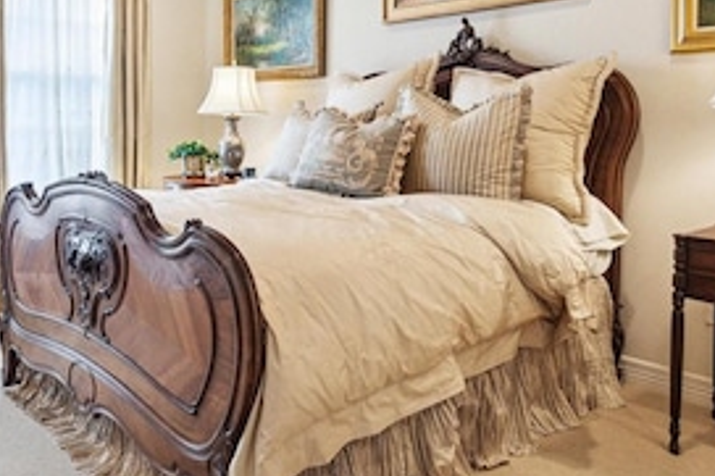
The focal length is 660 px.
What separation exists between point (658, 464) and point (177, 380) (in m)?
1.64

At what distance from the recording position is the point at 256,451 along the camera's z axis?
1566 millimetres

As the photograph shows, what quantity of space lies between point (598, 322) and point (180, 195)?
1.68 metres

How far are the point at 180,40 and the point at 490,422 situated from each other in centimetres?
351

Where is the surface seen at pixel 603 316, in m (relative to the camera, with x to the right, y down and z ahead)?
(0.92, 0.28, 3.07)

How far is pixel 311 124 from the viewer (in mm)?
3211

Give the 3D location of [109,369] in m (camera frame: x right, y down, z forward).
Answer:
(-0.78, 0.40, 2.01)

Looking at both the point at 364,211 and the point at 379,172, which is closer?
the point at 364,211

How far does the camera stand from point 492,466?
7.93 ft

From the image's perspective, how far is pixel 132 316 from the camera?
1891 millimetres

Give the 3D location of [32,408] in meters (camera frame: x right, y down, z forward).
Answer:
(-1.23, 0.65, 2.41)

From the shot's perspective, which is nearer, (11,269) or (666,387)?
(11,269)

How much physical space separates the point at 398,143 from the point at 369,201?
1.09ft

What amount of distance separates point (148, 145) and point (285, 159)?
1.70 m

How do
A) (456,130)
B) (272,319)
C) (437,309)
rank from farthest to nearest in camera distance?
1. (456,130)
2. (437,309)
3. (272,319)

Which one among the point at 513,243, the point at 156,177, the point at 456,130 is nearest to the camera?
the point at 513,243

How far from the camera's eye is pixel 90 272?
6.59ft

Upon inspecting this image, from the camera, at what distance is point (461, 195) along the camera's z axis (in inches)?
109

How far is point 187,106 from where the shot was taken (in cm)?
487

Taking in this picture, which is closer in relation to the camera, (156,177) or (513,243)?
(513,243)

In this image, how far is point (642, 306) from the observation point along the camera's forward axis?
10.6 feet

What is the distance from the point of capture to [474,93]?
3197 millimetres

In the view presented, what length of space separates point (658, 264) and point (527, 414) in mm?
959
